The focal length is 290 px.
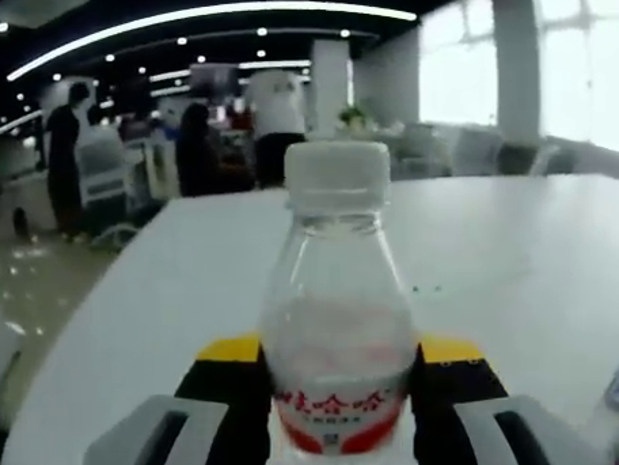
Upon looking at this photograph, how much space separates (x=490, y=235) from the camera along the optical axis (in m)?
0.477

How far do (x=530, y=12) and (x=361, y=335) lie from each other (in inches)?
130.40

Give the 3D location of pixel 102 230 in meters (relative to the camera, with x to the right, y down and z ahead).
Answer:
(-2.021, 0.019, 2.273)

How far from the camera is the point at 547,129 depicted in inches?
72.78

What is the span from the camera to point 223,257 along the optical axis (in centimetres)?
46.5

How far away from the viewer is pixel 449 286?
34.7cm

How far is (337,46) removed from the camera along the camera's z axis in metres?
4.868

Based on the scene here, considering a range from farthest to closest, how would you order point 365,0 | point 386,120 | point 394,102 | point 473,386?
1. point 386,120
2. point 394,102
3. point 365,0
4. point 473,386

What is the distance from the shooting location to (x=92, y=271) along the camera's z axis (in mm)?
1901

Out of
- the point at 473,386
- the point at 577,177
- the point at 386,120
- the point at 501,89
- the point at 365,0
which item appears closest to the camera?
the point at 473,386

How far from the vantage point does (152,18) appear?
2.785 meters

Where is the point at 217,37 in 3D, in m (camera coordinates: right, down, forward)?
(-1.820, -3.574, 4.303)

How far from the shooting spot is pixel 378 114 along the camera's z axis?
547.4 cm

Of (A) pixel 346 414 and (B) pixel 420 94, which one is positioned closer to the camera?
(A) pixel 346 414

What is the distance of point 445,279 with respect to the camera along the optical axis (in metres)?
0.365

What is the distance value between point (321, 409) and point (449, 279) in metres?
0.341

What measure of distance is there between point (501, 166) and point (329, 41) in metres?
4.414

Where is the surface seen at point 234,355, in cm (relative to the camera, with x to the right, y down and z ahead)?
(-2.7, 4.2, 9.1)

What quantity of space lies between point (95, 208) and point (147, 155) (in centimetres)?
95.0

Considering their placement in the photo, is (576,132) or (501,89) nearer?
(576,132)

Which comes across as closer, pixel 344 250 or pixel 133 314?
pixel 344 250

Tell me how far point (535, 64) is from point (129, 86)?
425.5 centimetres

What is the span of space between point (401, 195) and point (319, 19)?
4905 mm
